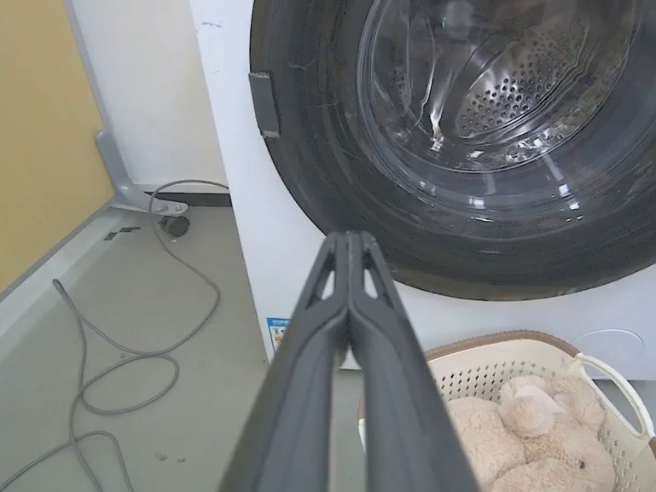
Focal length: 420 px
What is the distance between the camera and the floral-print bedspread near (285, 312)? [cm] Not in frame
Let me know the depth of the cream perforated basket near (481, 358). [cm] 54.9
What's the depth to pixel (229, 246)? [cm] 104.3
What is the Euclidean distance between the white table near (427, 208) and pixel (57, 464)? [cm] Not in this picture
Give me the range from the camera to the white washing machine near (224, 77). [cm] 41.3
